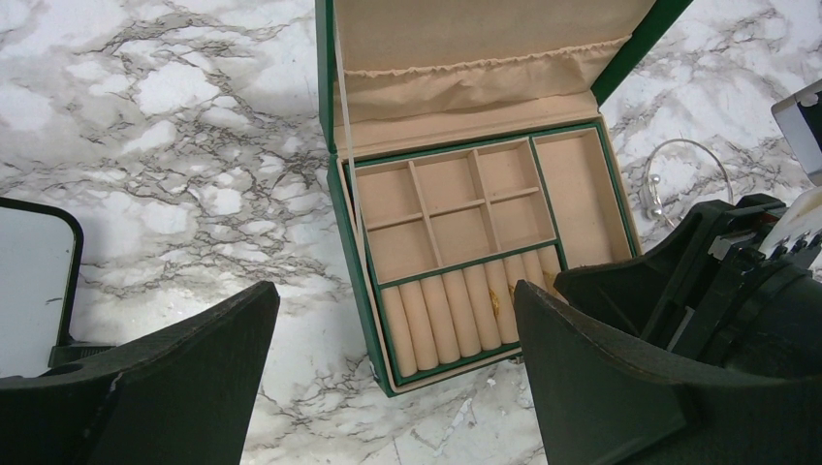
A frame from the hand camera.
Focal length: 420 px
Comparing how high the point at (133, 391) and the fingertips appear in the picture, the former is lower.
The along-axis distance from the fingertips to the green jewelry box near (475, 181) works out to 160 millimeters.
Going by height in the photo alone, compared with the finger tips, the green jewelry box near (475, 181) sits higher.
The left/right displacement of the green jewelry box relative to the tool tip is 55 millimeters right.
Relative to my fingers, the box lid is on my right.
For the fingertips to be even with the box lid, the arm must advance 178 millimeters.
